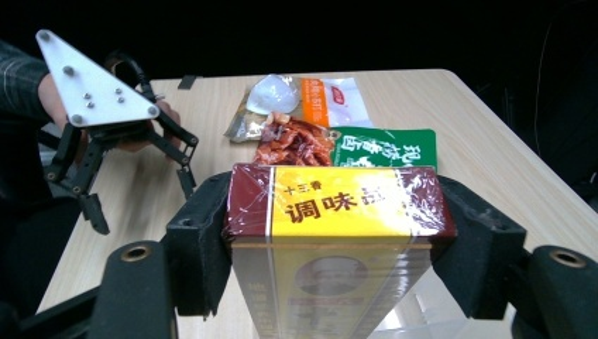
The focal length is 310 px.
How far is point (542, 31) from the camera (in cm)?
112.3
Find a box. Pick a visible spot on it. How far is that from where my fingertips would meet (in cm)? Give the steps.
Where the fingertips would meet: pixel (323, 187), depth ≈ 11.2 cm
Box: pixel (337, 230), depth ≈ 7.1 cm
Ahead = object depth - fingertip depth = 7.1 - 11.2 = -4.1 cm
Right of the fingertips ≈ 0.0 cm
Down from the fingertips ≈ 0.8 cm
Total distance = √(ahead² + right² + down²) = √((-4.1)² + 0.0² + 0.8²) = 4.2 cm
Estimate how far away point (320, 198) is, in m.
0.077
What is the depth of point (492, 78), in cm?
121.2
